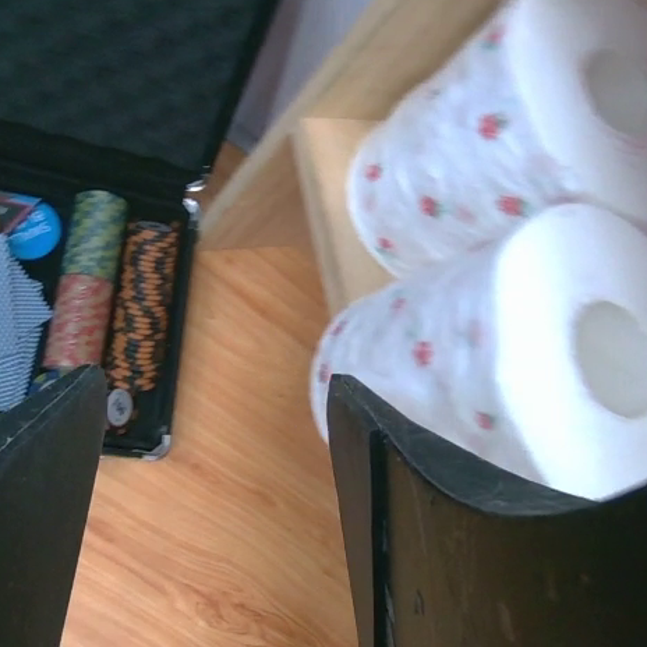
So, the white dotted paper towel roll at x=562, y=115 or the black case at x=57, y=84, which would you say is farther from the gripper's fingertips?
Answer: black case
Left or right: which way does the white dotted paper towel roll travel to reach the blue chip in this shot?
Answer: left
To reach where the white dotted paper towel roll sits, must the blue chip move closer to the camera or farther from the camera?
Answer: closer
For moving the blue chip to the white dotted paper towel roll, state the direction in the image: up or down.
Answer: up
